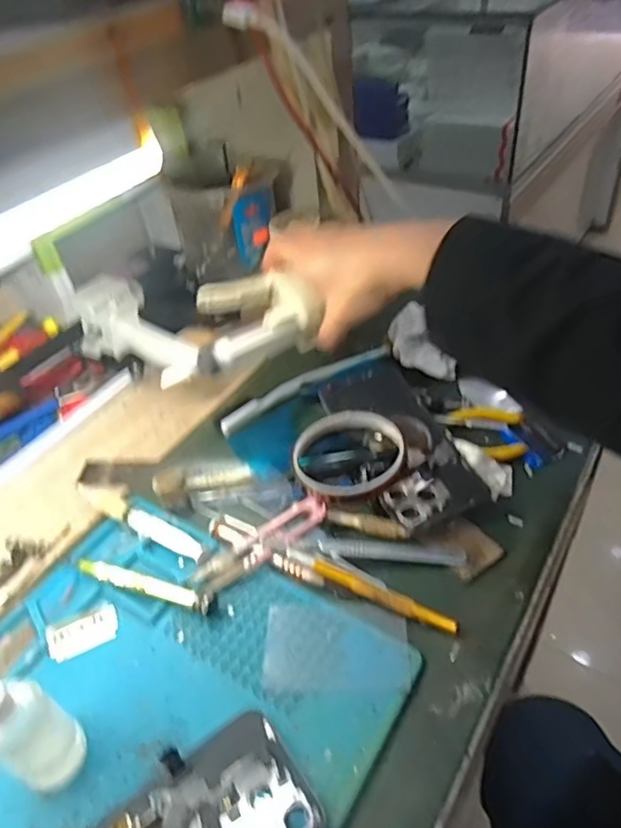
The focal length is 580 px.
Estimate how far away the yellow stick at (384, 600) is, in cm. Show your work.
Edge pixels: (311, 563), (458, 632)
True span parallel to the image plane ≈ 10.3 cm
Span in the image = sqrt((458 - 311)^2 + (632 - 563)^2) = 162 px
Depth = focal length * true span / span in the image = 580 * 10.3 / 162 = 36.9 cm
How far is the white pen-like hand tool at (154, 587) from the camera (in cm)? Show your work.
Edge pixels: (77, 564), (212, 606)
True span parallel to the image plane ≈ 9.4 cm
Span in the image = sqrt((212 - 77)^2 + (606 - 564)^2) = 141 px
Depth = focal length * true span / span in the image = 580 * 9.4 / 141 = 38.7 cm
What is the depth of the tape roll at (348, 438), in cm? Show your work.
Edge pixels: (292, 456), (407, 456)
True span parallel to the image plane ≈ 8.7 cm
Span in the image = 407 - 292 = 115 px
Depth = focal length * true span / span in the image = 580 * 8.7 / 115 = 43.9 cm
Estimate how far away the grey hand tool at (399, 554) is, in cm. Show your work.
Edge pixels: (317, 547), (465, 558)
True span parallel to the image plane ≈ 10.1 cm
Span in the image = sqrt((465 - 317)^2 + (558 - 547)^2) = 148 px
Depth = focal length * true span / span in the image = 580 * 10.1 / 148 = 39.6 cm
